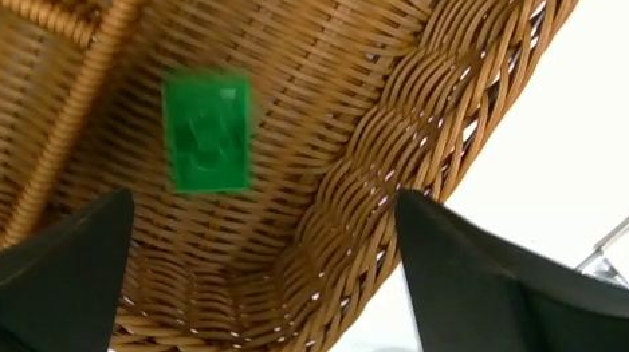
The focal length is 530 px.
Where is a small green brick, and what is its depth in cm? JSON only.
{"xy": [207, 107], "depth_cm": 19.2}
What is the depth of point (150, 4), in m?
0.210
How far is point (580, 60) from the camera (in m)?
0.247
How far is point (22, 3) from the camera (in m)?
0.158
